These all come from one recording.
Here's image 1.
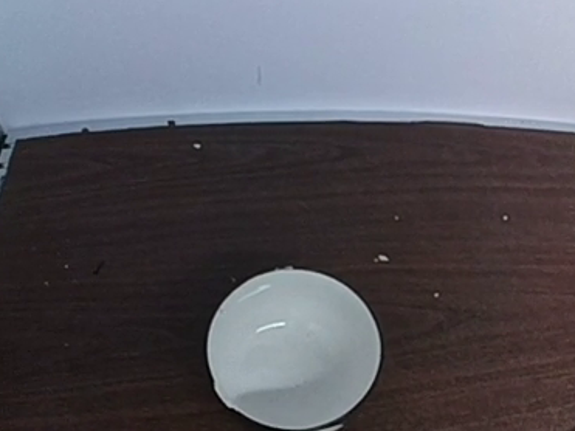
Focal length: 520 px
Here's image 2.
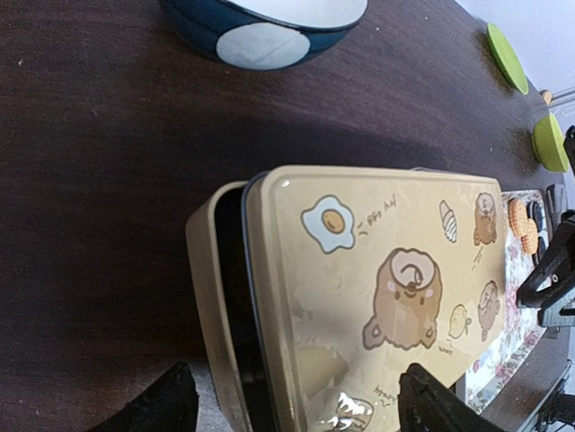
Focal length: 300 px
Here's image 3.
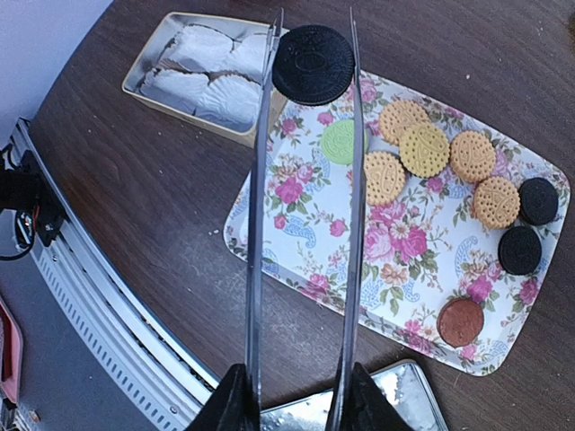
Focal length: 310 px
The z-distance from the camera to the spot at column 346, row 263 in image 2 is 104 millimeters.
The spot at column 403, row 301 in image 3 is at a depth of 253 millimeters.
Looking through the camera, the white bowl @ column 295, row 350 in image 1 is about 362 millimeters away.
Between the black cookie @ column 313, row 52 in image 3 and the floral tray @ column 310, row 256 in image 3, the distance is 183 millimeters.
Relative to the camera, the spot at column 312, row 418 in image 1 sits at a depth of 288 millimeters.
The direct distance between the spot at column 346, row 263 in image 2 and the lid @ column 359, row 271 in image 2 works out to 7 millimeters.
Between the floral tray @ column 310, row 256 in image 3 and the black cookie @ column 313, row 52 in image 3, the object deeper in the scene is the floral tray.
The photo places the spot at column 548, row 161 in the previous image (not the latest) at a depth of 393 millimeters.
